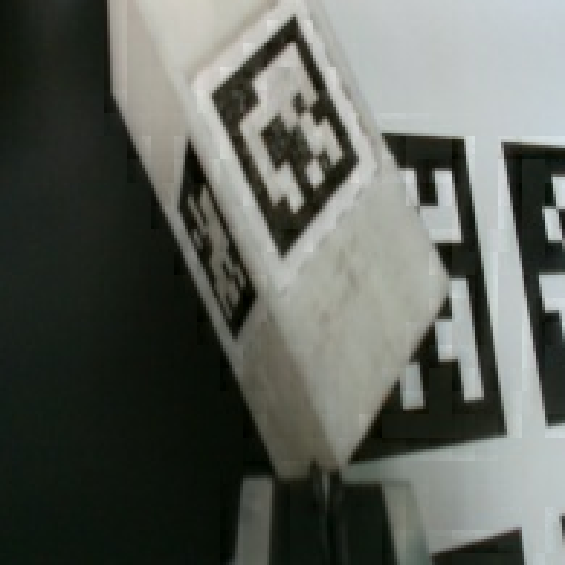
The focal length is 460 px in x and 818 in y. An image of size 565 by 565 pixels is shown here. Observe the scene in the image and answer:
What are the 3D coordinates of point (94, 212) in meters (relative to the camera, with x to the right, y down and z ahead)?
(-0.039, -0.008, 0.096)

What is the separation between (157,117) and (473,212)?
88 mm

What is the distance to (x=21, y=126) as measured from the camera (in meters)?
0.095

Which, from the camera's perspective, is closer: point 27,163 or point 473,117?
point 27,163

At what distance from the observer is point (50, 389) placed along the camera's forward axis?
88 mm

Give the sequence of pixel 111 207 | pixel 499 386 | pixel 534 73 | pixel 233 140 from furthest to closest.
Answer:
pixel 534 73, pixel 499 386, pixel 111 207, pixel 233 140

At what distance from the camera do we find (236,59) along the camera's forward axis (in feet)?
0.262

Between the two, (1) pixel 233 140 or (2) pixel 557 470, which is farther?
(2) pixel 557 470

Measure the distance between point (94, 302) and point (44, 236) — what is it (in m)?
0.012

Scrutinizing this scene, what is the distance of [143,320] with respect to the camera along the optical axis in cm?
9.5

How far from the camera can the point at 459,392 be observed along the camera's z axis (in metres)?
0.116

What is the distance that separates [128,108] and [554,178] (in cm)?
12.5

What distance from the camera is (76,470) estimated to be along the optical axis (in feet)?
0.286

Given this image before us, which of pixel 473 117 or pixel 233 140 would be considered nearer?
pixel 233 140

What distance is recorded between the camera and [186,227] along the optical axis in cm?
9.2

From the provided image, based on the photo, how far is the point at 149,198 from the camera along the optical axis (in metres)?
0.100

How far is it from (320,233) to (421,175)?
5.7cm

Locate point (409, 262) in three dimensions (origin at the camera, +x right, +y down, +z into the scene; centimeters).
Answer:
(2.3, -0.2, 8.2)

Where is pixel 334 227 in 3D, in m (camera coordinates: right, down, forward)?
(0.009, -0.005, 0.079)

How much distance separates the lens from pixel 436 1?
0.137 m

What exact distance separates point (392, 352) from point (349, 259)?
0.012m

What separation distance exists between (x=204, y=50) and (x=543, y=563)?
107 mm

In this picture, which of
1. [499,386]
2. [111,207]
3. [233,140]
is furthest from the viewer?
[499,386]
